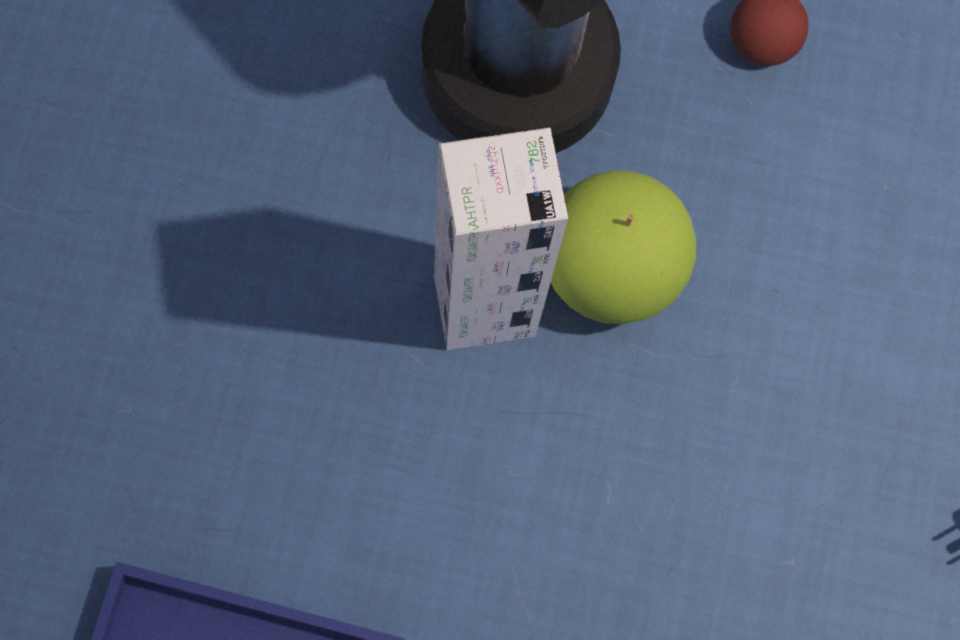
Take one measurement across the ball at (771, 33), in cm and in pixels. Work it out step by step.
Actual size ≈ 3.8 cm
Endpoints: (731, 33), (807, 33)
Size in pixels = 807 − 731 = 76 px
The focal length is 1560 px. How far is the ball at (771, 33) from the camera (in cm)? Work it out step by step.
Distance from the camera = focal length × actual size / size in pixels = 1560 × 3.8 / 76 = 78.0 cm
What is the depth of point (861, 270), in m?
0.790
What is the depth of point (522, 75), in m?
0.747
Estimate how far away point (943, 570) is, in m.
0.750
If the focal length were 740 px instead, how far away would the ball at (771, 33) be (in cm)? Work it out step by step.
Distance from the camera = focal length × actual size / size in pixels = 740 × 3.8 / 76 = 37.0 cm
